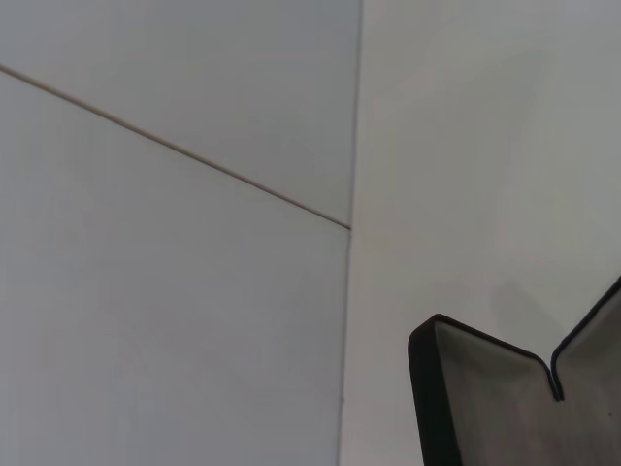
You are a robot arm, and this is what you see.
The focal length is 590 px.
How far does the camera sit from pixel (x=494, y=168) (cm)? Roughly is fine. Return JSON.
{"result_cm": 37}
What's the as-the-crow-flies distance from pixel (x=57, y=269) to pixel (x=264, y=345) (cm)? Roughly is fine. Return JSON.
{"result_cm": 13}
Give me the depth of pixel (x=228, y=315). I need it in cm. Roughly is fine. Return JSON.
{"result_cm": 37}
